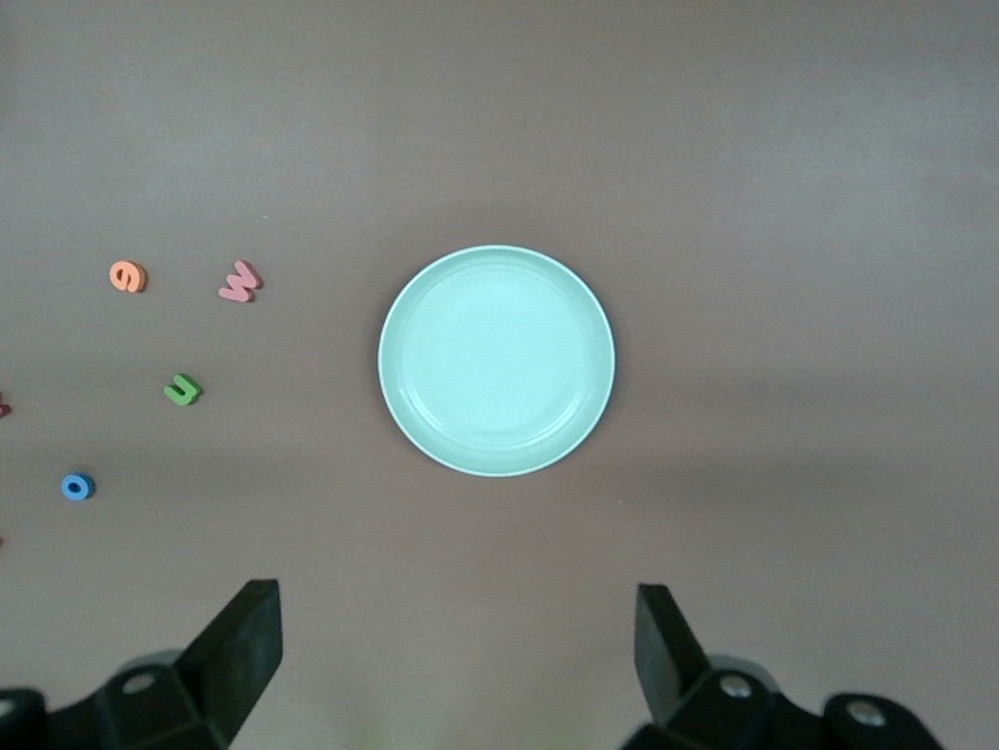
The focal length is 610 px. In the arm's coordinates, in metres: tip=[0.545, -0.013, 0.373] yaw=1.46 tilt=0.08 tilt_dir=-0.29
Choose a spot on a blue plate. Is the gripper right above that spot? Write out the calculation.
Blue plate: pixel (497, 342)
Going straight down, the gripper lands at: (492, 364)
Offset right in the image ≈ 0.004 m
Offset up in the image ≈ 0.020 m
Image right, in the arm's axes = (cos(yaw), sin(yaw)) = (cos(1.46), sin(1.46)) = (0.111, 0.994)
Image up, in the arm's axes = (-sin(yaw), cos(yaw)) = (-0.994, 0.111)
Move = offset right · image right + offset up · image up = 0.004 · (0.111, 0.994) + 0.020 · (-0.994, 0.111) = (-0.019, 0.006) m
New position = tip + move = (0.545, -0.013) + (-0.019, 0.006) = (0.526, -0.007) m
Distance to move = √((-0.019)² + 0.006²) = 0.01992 m
Lined up (within 0.02 m)? 0.01992 < 0.02, so yes
